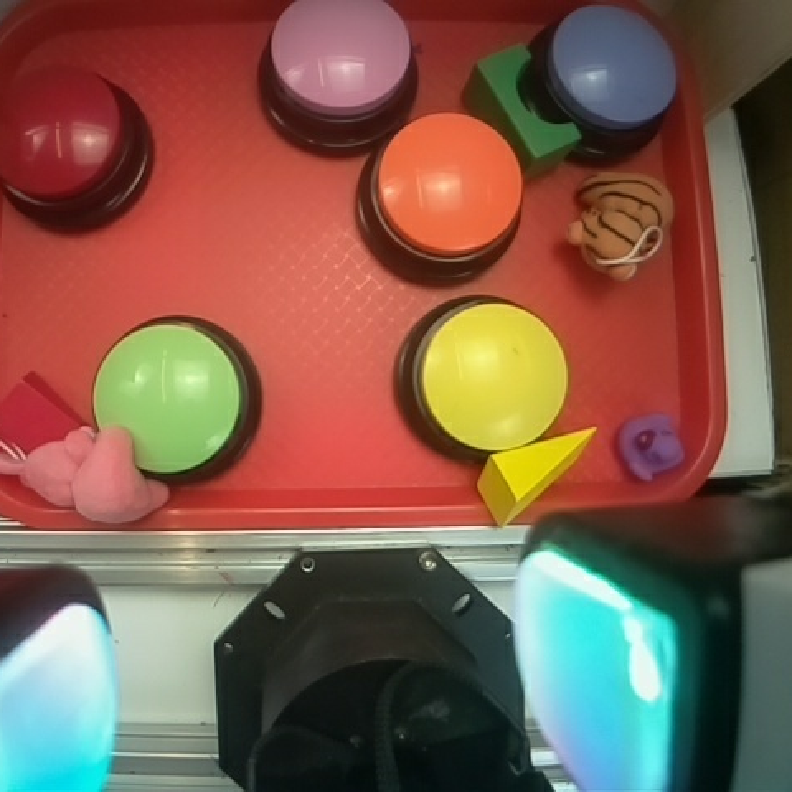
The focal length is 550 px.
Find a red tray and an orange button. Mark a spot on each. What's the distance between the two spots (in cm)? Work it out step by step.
Red tray: pixel (314, 480), depth ≈ 29.5 cm
Orange button: pixel (447, 183), depth ≈ 26.4 cm
Offset across the image ≈ 16.3 cm
Depth offset = 29.5 − 26.4 = 3.1 cm
Total distance = √(offset across the image² + depth offset²) = √(16.3² + 3.1²) = 16.6 cm
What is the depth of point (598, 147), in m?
0.29
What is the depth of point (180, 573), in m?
0.29
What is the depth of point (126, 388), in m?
0.26
